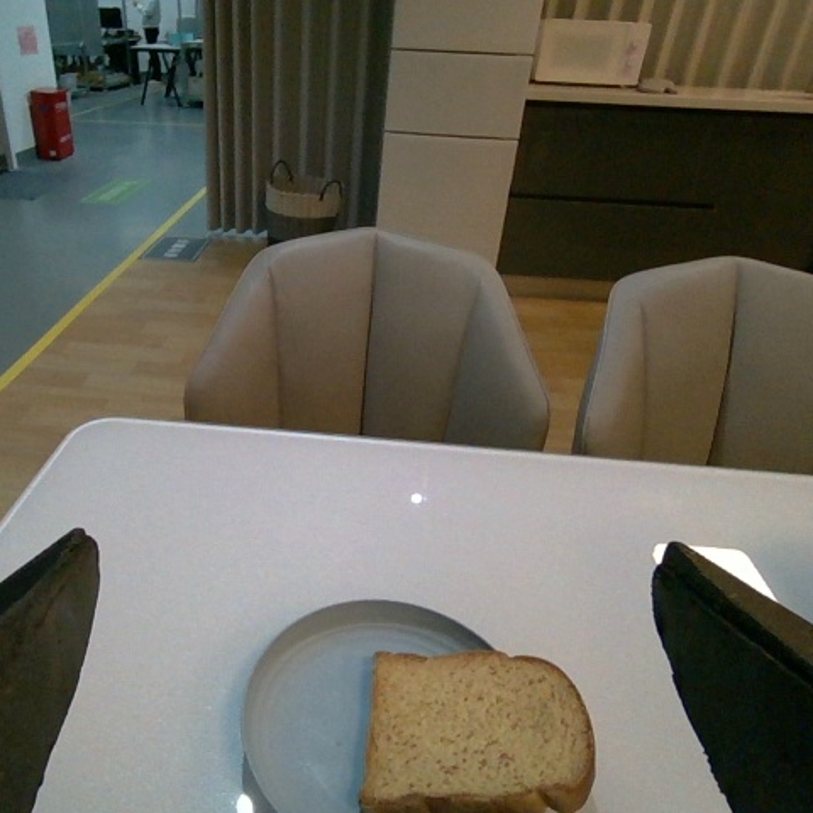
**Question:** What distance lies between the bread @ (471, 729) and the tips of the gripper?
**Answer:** roughly 15.1 inches

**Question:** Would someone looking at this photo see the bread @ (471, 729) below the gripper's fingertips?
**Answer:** yes

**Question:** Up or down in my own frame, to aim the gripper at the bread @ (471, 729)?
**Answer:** down

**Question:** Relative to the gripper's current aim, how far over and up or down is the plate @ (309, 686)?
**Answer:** left 0.4 inches, down 13.7 inches

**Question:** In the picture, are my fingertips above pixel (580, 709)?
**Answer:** yes

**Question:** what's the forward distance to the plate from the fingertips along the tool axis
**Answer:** roughly 9.8 inches

